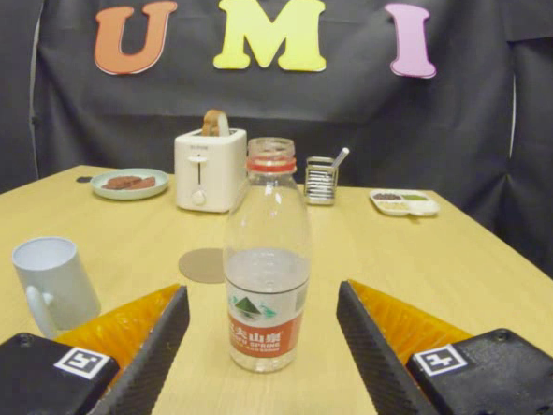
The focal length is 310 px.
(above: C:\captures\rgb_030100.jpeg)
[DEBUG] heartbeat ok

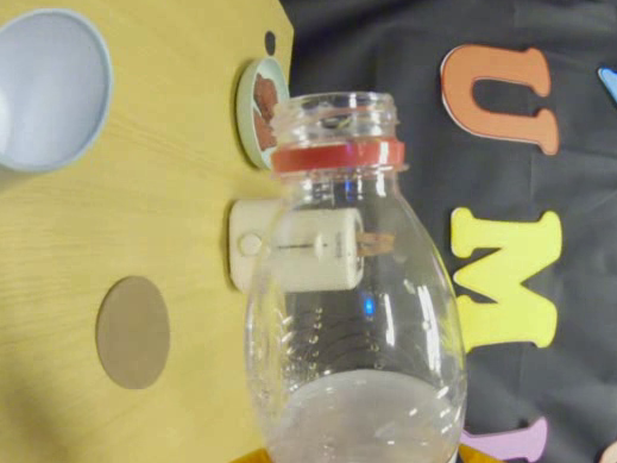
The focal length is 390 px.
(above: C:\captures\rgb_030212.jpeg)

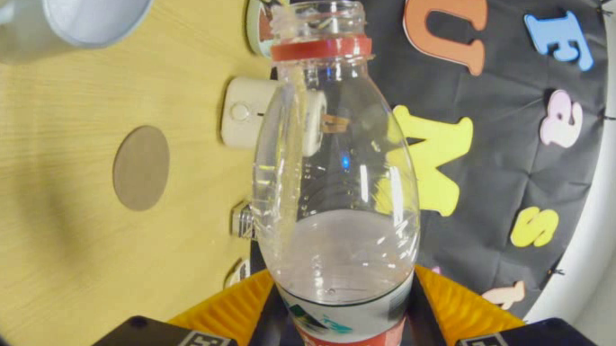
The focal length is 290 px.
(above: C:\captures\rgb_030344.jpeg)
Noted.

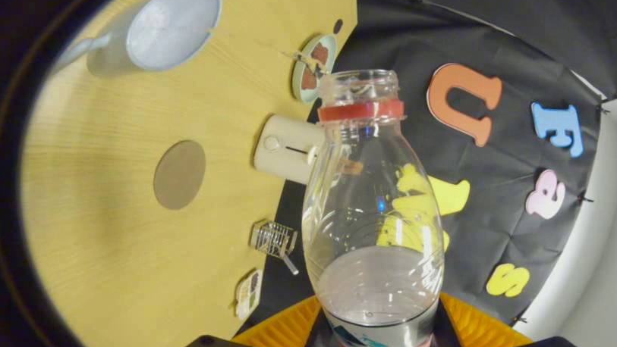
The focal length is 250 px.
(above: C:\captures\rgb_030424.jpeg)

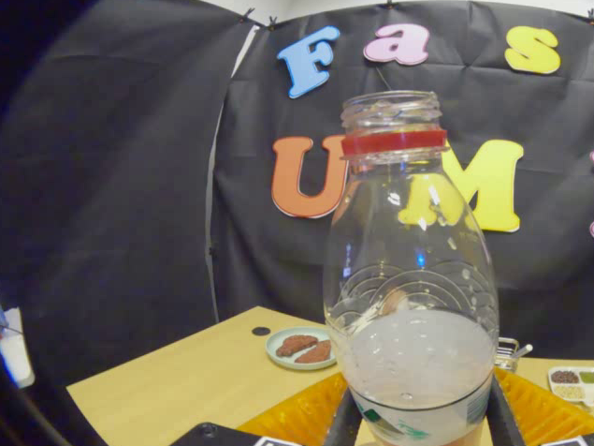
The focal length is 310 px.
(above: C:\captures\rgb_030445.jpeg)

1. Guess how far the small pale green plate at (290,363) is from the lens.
0.656 meters
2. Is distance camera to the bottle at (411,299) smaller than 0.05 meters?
Nope
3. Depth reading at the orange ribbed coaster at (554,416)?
0.057 meters
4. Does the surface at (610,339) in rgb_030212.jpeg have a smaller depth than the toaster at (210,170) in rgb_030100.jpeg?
Nope
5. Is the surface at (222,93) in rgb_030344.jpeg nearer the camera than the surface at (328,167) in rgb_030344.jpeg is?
Nope
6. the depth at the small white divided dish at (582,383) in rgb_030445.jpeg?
0.340 meters
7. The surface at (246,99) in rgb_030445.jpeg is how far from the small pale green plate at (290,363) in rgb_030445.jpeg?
1.197 meters
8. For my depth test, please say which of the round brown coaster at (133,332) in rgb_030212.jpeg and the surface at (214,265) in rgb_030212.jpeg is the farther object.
The surface at (214,265) in rgb_030212.jpeg
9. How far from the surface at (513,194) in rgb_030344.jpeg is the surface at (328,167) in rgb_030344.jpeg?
1.139 meters
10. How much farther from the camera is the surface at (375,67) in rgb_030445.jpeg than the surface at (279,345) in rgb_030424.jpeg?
0.925 meters
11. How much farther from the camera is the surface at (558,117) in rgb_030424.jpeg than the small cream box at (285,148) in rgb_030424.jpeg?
0.239 meters
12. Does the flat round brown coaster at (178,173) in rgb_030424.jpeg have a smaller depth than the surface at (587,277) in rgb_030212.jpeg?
Yep
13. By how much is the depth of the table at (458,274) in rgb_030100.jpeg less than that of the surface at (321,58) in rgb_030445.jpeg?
0.750 meters
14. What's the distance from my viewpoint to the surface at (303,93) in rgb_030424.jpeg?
0.593 meters
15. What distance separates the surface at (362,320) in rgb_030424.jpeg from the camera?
0.089 meters
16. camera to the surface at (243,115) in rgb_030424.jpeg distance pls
0.433 meters
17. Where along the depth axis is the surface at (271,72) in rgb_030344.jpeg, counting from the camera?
0.737 meters
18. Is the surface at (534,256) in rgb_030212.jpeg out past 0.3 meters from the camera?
Yep
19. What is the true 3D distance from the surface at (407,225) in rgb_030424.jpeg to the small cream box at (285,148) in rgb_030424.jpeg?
0.438 meters
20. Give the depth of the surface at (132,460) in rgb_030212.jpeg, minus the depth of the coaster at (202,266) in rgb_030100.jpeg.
-0.184 meters
